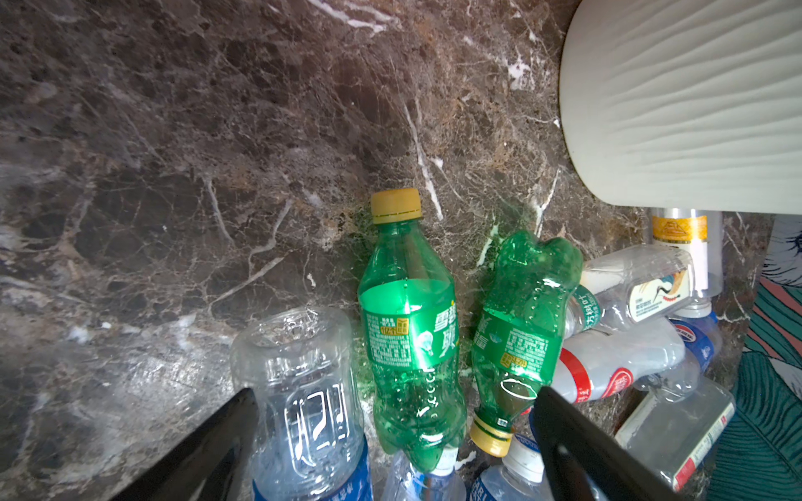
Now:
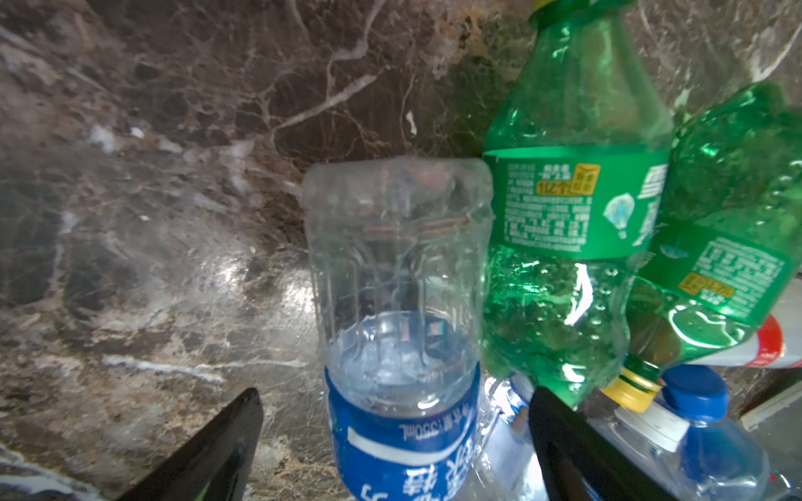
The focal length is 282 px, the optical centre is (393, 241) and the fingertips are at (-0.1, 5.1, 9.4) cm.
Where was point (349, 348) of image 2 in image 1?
[266, 466]
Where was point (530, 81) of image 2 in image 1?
[375, 261]
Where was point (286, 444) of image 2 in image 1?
out of view
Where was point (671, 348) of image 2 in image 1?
[510, 404]
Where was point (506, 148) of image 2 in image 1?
[365, 303]
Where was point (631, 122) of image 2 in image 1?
[425, 289]
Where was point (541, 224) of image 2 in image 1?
[387, 351]
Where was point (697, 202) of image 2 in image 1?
[503, 304]
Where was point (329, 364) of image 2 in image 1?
[256, 480]
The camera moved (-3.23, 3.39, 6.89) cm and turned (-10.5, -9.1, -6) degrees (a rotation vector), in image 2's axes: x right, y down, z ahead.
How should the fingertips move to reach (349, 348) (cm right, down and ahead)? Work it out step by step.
Same point in image 1: (266, 466)
Lens distortion: small
With the camera's turn undone = (266, 466) rotated by (10.5, 9.1, 6) degrees = (311, 373)
Shift in x = 311 - 349 = -38 px
Pixels from centre = 311 - 393 = -82 px
Depth = (focal length * move right - pixels from centre * move ahead) / shift = (282 * (-3.23) - (-82) * 6.89) / (-38) = (-910.86 - (-564.98)) / (-38) = -345.88 / (-38) = 9.1 cm
Right of the camera ≈ -1.4 cm
Down from the camera ≈ 3.2 cm
From the fingertips = (right, down, depth) - fingertips = (-1.4, 3.2, 9.1) - (-0.1, 5.1, 9.4) = (-1.3, -1.9, -0.3) cm
Between the fingers? maybe
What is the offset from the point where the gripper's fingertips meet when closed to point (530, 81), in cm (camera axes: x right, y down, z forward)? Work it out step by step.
Same point in image 1: (375, 261)
Lens distortion: small, but non-square pixels can throw off triangulation
Depth ≈ 10.1 cm
Right of the camera ≈ 4.9 cm
Down from the camera ≈ -5.4 cm
From the fingertips = (right, down, depth) - fingertips = (4.9, -5.4, 10.1) - (-0.1, 5.1, 9.4) = (5.0, -10.5, 0.7) cm
Between the fingers? no
